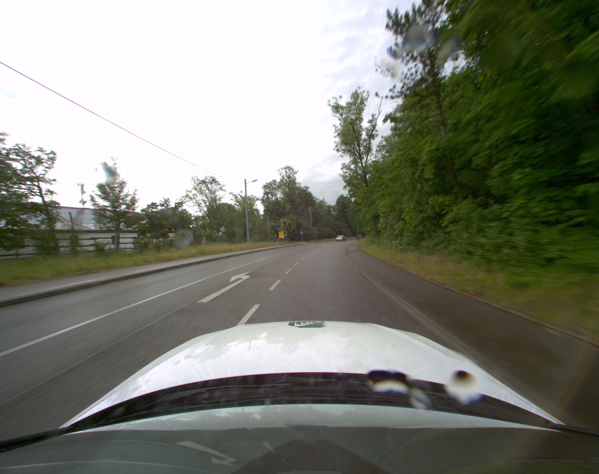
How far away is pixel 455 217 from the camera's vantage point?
24.7 ft

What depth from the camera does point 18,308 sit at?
499 centimetres

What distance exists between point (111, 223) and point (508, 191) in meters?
24.6

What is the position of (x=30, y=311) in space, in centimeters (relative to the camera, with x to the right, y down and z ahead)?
(-575, 157, 472)

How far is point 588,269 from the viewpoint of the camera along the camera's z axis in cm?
355

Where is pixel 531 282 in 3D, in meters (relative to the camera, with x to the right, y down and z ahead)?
(4.10, 0.82, 4.04)

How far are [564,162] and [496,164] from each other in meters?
1.16

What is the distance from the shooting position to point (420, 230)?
9823 mm

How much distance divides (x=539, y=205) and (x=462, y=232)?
1.82m

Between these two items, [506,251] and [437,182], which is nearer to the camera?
[506,251]

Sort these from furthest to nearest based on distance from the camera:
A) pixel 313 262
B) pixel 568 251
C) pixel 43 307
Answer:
pixel 313 262, pixel 43 307, pixel 568 251

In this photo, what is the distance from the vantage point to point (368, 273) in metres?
8.31

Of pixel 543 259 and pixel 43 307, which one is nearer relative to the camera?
pixel 543 259

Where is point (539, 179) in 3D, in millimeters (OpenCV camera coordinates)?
(5900, -1389, 5603)

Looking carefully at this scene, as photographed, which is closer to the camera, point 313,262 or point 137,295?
point 137,295

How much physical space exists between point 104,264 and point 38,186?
34992 millimetres

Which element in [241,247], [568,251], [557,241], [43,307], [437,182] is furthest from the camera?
[241,247]

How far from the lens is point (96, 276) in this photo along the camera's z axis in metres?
8.88

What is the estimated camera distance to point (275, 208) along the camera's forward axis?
69.0m

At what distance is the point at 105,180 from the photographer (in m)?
18.2

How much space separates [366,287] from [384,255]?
5.62 metres

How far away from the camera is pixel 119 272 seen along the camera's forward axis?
9.67 meters

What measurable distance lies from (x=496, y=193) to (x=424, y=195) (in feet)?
11.5
